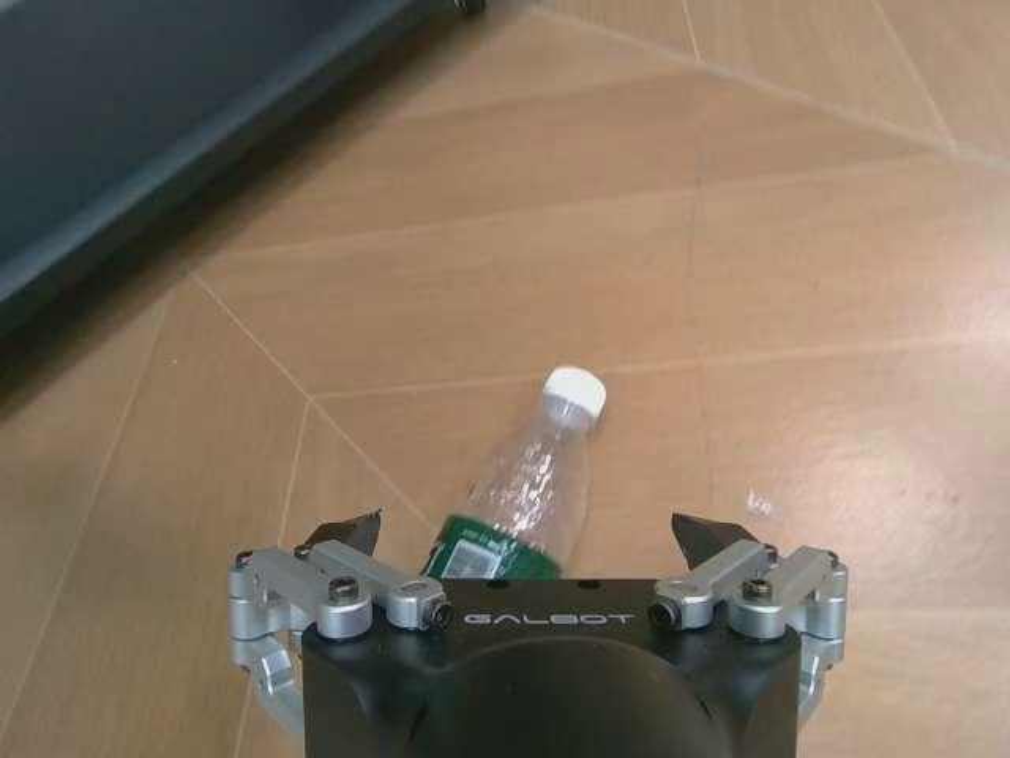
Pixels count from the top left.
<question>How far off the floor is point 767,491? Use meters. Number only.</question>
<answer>0.000</answer>
